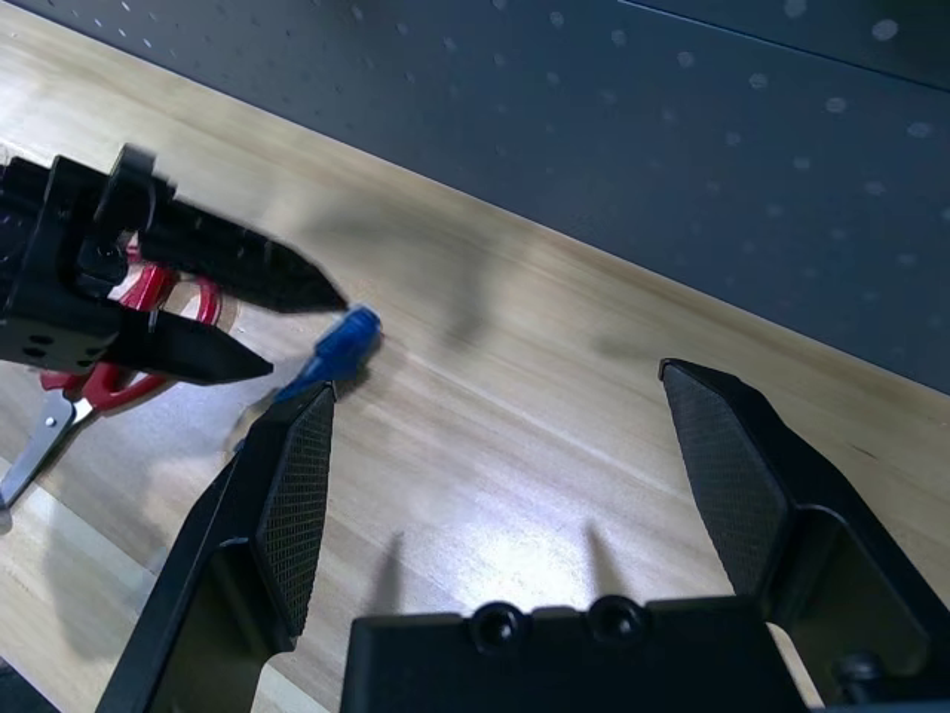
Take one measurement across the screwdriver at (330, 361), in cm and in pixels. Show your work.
Actual size ≈ 2.0 cm
Endpoints: (315, 349), (352, 379)
Size in the image = √((352 - 315)² + (379 - 349)²) = 48 px
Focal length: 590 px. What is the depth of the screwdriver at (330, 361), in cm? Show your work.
Depth = focal length × actual size / size in the image = 590 × 2.0 / 48 = 24.6 cm
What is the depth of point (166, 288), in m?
0.29
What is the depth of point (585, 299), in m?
0.26
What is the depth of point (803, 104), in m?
0.17
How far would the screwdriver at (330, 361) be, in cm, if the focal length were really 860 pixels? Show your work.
Depth = focal length × actual size / size in the image = 860 × 2.0 / 48 = 35.8 cm
